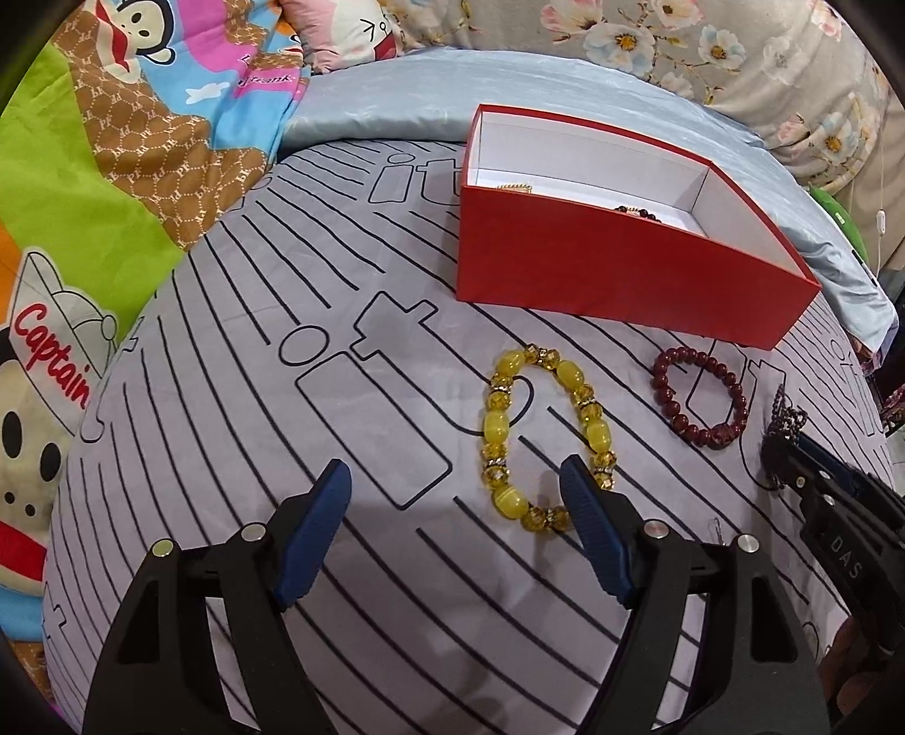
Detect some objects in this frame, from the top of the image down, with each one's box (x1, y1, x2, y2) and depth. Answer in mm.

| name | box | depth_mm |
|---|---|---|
| red box | [456, 105, 820, 349] | 126 |
| gold bracelet | [481, 344, 617, 533] | 117 |

